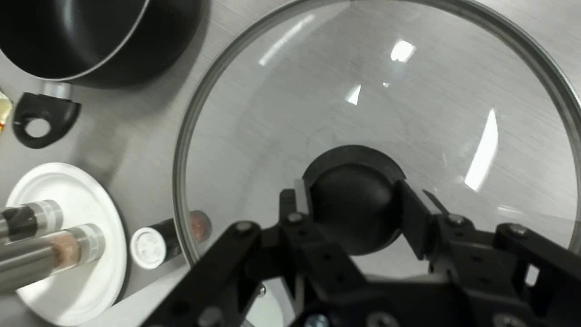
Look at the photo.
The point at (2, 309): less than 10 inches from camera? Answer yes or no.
No
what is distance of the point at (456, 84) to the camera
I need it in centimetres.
31.5 centimetres
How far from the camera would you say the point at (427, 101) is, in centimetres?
32.3 centimetres
